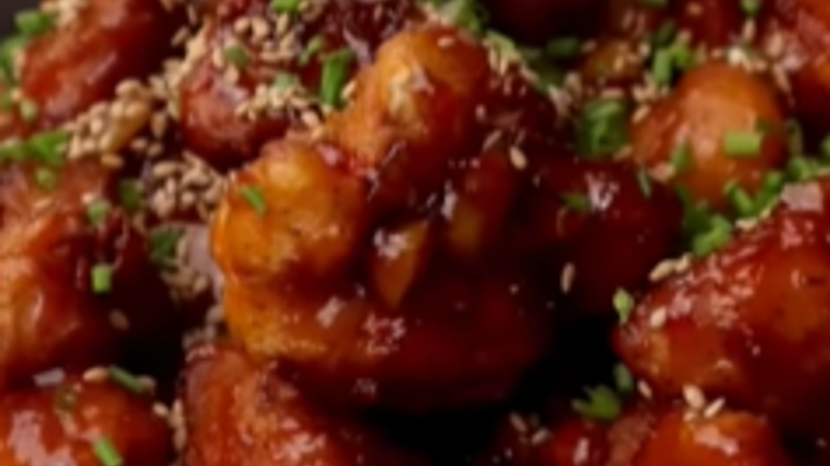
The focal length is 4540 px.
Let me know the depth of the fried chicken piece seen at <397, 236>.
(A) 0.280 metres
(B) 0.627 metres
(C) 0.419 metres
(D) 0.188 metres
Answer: (B)
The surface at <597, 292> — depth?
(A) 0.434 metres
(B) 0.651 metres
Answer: (B)
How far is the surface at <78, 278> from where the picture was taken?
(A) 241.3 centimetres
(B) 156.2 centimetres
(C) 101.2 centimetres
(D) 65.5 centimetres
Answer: (D)
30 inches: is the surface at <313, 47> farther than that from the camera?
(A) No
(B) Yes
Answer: (A)
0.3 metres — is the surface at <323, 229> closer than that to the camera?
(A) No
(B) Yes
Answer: (A)
